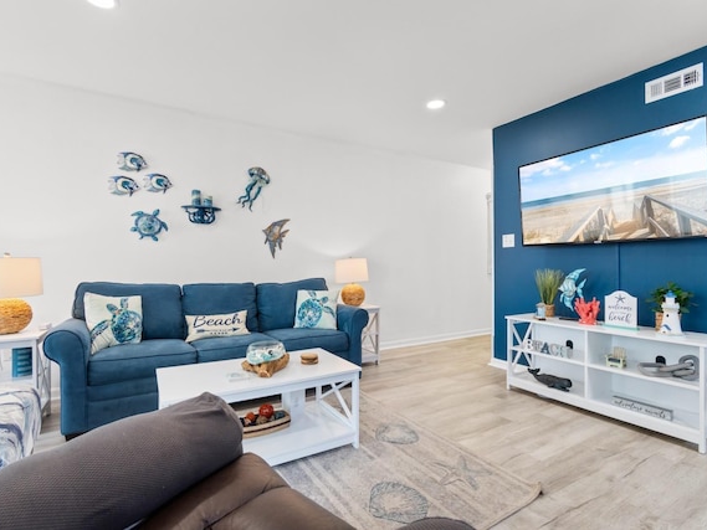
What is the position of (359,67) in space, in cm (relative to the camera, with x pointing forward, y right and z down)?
(273, 4, -143)

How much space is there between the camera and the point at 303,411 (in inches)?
94.9

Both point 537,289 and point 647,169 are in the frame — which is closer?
point 647,169

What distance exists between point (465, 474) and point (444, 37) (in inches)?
99.6

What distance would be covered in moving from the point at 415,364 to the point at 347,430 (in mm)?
1908

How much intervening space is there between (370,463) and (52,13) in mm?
3080

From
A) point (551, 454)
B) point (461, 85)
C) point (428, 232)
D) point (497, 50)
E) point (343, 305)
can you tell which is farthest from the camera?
point (428, 232)

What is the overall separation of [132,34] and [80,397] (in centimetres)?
225

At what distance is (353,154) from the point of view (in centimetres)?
446

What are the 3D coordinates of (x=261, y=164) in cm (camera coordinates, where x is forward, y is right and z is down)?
(387, -96, -104)

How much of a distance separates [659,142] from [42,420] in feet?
15.0

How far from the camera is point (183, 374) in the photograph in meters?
2.09

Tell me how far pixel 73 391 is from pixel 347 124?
3170 mm

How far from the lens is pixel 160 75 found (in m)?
2.80

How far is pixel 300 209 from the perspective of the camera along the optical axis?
4.10m

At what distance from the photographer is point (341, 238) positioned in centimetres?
436

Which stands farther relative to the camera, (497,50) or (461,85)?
(461,85)

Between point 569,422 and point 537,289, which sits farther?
point 537,289

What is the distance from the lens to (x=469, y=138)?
426cm

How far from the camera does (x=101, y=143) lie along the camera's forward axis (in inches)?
123

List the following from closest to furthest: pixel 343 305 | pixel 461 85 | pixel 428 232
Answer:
pixel 461 85 < pixel 343 305 < pixel 428 232

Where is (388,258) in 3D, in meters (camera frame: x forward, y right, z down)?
(4.72, 0.43, -0.08)

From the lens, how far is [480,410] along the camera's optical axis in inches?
109
